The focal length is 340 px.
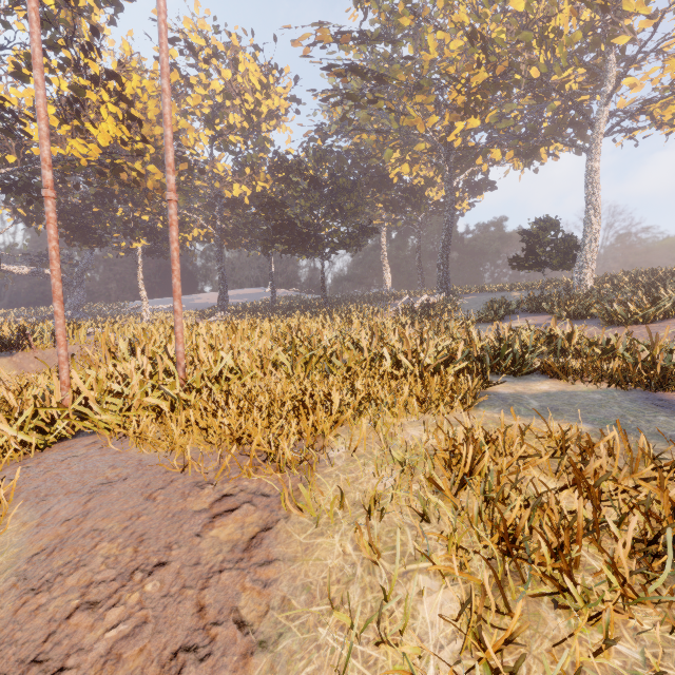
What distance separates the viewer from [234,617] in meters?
2.34

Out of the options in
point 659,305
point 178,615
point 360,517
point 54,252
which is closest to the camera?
point 178,615

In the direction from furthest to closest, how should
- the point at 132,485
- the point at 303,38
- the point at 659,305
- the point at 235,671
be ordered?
the point at 303,38
the point at 659,305
the point at 132,485
the point at 235,671

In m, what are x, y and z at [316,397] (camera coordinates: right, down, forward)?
(-0.33, 0.97, 5.47)

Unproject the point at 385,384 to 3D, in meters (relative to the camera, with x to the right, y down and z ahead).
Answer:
(0.91, 0.89, 6.43)

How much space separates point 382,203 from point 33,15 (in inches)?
1715

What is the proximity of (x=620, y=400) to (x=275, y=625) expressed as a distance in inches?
256

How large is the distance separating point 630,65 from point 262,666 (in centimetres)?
3395

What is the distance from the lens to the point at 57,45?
64.2ft

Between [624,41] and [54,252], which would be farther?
[624,41]

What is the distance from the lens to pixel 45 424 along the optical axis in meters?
6.26

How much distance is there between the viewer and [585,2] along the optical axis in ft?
60.2

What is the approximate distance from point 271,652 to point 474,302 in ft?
115

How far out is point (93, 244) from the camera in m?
41.6

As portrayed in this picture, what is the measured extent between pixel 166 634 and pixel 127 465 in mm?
2762

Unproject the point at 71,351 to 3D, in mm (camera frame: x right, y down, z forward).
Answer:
(-12748, 682, 16156)

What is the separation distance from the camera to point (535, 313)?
21156 millimetres

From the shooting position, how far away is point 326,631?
7.03 ft

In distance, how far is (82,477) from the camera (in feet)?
14.3

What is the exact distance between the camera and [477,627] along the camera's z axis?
1811 mm

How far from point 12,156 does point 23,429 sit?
85.2 feet

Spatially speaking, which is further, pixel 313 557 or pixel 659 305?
pixel 659 305
